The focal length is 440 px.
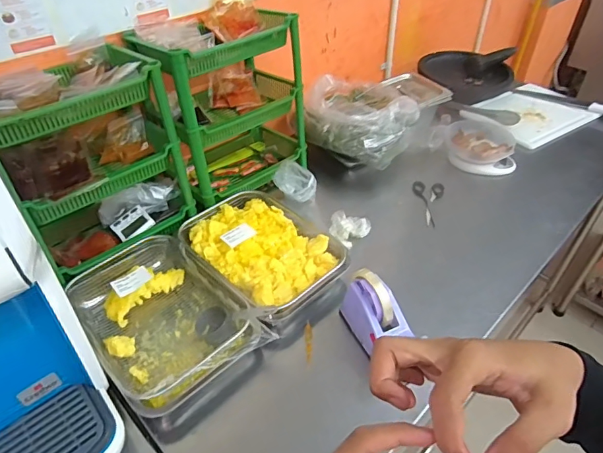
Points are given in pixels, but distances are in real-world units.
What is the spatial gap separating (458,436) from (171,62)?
2.257 ft

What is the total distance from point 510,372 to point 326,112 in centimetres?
85.6

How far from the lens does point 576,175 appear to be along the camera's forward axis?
1.085 m

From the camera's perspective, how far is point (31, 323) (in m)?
0.455

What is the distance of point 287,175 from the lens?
0.966 m

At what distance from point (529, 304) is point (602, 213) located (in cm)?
49.9

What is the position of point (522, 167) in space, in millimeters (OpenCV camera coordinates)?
(550, -147, 1083)

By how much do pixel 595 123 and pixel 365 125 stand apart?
761 mm

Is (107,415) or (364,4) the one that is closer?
(107,415)

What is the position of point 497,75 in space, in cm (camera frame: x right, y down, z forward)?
(62.3, -48.0, 138.9)

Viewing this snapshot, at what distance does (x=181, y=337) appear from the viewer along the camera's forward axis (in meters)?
0.702

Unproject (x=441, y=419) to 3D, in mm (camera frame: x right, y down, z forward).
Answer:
(78, 107, 242)

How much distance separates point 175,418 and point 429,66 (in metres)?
1.262

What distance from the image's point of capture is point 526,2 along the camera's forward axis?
79.51 inches

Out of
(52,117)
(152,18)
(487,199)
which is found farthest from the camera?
(487,199)

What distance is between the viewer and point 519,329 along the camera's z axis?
185.6cm

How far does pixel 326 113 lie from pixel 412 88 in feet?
1.062

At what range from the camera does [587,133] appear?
122.6 cm

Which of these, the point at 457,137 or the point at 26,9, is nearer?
the point at 26,9

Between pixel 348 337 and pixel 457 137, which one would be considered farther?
pixel 457 137

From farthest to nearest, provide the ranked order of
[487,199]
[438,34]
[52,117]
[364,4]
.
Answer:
1. [438,34]
2. [364,4]
3. [487,199]
4. [52,117]

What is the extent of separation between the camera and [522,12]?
204.4cm

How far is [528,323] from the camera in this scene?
1852mm
